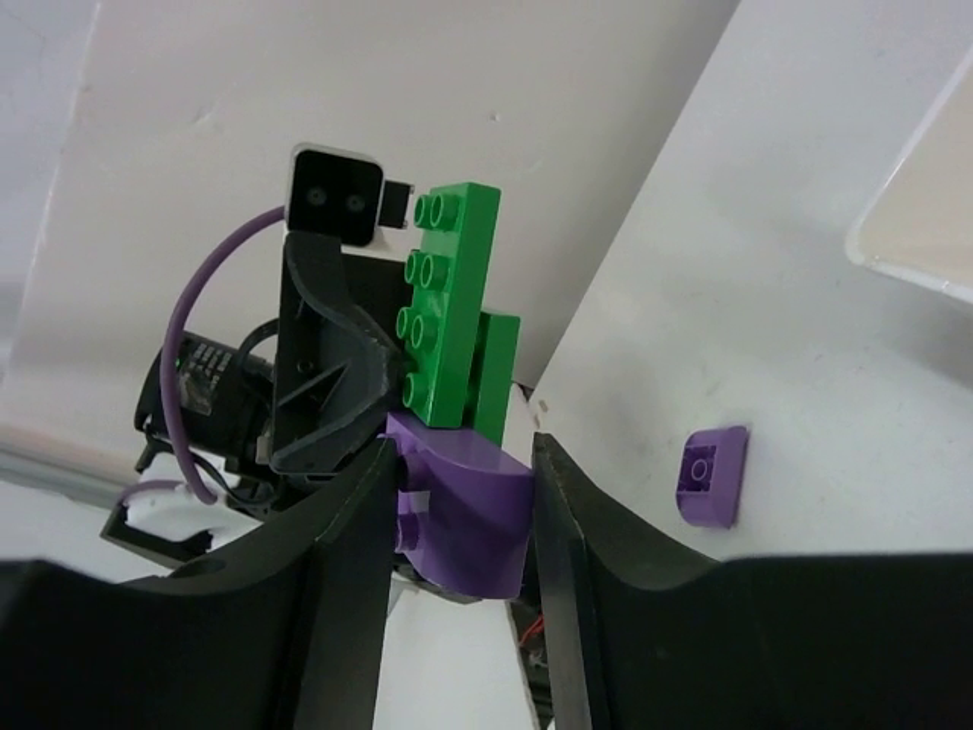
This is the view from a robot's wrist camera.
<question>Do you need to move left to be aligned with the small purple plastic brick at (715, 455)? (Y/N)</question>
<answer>N</answer>
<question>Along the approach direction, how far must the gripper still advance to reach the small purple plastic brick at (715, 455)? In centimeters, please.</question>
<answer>10.8 centimeters</answer>
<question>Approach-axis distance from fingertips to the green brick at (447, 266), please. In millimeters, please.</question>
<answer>39 millimeters</answer>
